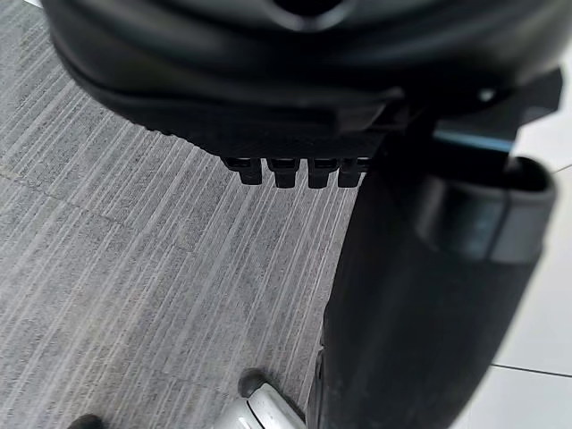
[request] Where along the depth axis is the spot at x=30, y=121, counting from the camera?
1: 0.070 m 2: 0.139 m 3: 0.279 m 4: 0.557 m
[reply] 4
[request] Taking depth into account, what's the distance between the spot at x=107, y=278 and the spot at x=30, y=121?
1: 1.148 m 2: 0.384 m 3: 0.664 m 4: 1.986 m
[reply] 2
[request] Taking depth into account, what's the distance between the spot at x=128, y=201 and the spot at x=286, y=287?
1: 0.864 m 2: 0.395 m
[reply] 2
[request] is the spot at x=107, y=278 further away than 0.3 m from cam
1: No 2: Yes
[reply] 2
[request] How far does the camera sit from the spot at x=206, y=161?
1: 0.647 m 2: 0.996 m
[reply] 1
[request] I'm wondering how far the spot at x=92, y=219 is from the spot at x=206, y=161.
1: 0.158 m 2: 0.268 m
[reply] 2
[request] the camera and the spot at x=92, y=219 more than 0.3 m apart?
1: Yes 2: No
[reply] 1
